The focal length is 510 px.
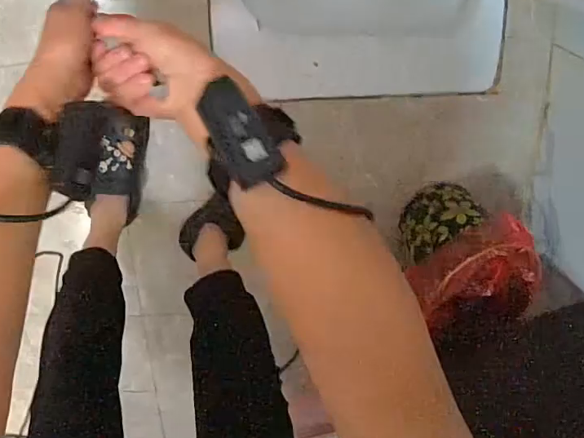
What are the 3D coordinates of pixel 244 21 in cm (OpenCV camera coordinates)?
(-7.0, -32.5, 78.7)

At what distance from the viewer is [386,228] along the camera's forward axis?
1.04 meters

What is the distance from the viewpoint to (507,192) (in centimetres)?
103.6

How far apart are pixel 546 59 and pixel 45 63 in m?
0.93

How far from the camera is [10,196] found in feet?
1.03

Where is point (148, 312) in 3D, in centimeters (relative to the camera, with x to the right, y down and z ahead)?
(-31.1, 21.3, 108.0)

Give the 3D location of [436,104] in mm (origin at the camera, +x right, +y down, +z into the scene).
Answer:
(284, -206, 919)

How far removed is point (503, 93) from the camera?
0.93m

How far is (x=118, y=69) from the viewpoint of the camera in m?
0.36

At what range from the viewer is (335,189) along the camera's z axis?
97.7cm

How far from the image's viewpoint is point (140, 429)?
1.38 m

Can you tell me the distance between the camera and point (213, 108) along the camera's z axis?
31.9 centimetres

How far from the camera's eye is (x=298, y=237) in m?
0.32

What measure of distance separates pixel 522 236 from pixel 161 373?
0.88 meters
